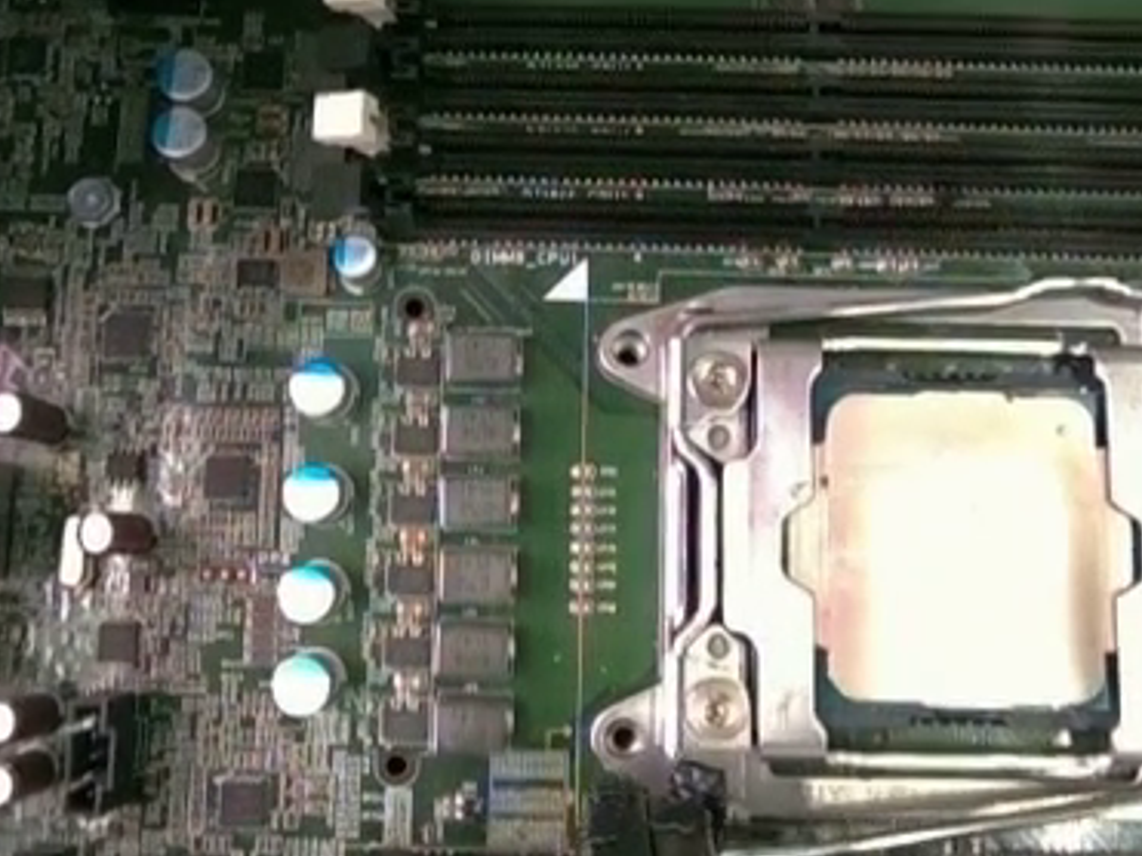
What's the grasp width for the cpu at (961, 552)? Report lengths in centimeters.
4.7
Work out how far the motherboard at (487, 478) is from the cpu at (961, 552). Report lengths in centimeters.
6.8
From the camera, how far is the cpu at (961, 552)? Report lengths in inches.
6.8
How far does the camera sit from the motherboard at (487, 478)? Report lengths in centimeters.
17.6
